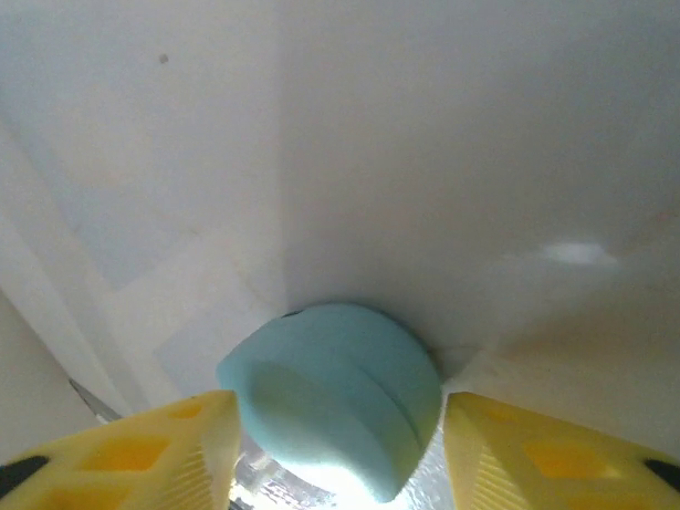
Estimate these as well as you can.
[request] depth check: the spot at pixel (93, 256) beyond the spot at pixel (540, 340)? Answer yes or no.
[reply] yes
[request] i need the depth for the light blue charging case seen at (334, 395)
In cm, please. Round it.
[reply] 8
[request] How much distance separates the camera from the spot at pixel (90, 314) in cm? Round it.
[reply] 29
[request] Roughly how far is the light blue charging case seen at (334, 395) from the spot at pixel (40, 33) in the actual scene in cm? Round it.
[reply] 13
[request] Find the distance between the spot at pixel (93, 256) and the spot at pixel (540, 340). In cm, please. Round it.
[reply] 21
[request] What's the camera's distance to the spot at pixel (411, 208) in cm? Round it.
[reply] 7
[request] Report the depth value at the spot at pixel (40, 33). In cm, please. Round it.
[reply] 12
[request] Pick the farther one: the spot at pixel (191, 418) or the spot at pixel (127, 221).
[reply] spot at pixel (127, 221)
